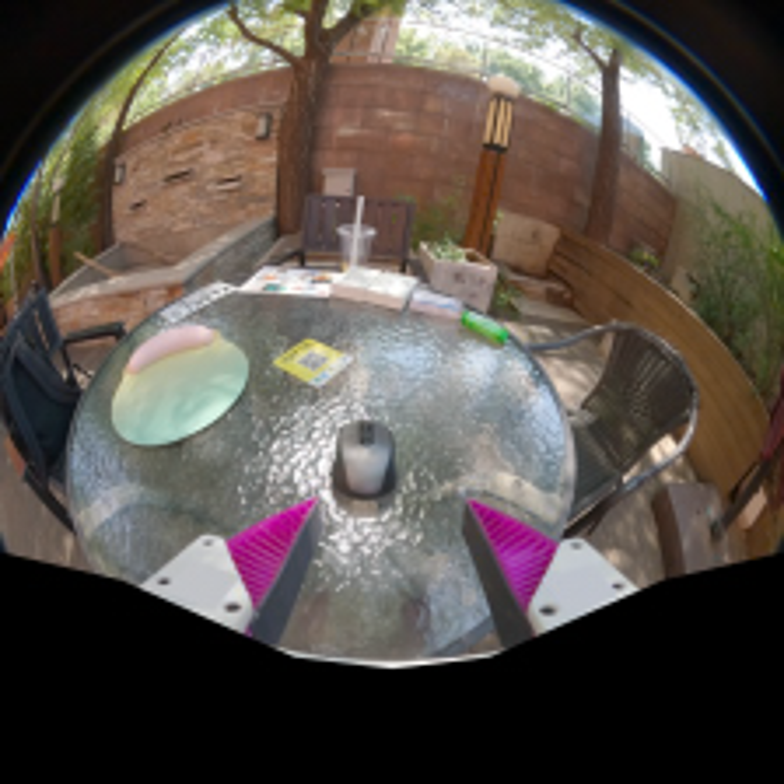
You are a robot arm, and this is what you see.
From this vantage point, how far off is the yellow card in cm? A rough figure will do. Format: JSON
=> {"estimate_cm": 42}
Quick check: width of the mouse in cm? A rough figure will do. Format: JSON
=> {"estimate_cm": 5}
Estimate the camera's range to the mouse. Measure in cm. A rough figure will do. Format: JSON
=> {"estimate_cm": 27}
